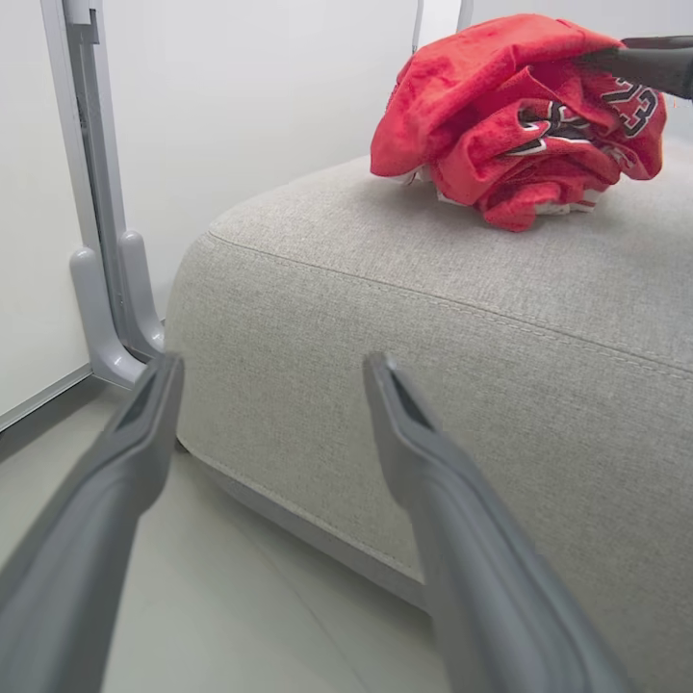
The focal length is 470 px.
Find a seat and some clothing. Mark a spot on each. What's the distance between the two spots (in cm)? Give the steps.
Seat: at (539, 338), depth ≈ 26.6 cm
Clothing: at (521, 124), depth ≈ 29.2 cm
Gap in the image plane ≈ 13.3 cm
Depth gap = 29.2 − 26.6 = 2.6 cm
Distance = √(gap in the image plane² + depth gap²) = √(13.3² + 2.6²) = 13.6 cm
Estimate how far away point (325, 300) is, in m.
0.329
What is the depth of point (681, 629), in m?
0.254
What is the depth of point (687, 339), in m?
0.245
